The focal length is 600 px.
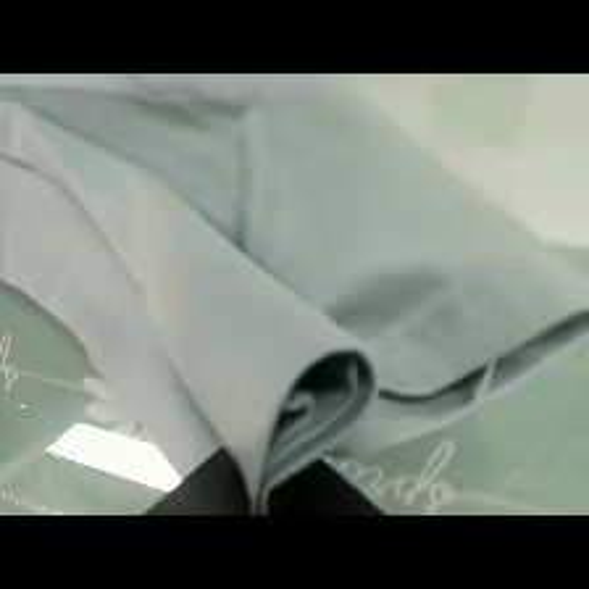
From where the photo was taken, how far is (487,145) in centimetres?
27.9

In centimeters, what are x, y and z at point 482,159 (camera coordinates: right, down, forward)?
(10.6, -7.8, 28.1)

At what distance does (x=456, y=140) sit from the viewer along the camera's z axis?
0.936 feet

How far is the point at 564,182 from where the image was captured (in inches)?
10.57

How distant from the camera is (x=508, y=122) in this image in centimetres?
27.3

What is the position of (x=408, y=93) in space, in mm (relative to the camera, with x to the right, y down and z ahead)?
(73, -112, 289)

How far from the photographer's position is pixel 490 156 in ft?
0.918

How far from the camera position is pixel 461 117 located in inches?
11.09

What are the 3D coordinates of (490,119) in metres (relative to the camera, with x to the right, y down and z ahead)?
(0.107, -0.095, 0.276)

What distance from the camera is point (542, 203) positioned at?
274mm

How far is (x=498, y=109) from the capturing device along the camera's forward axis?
0.273 meters

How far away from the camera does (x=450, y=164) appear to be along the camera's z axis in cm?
28.7
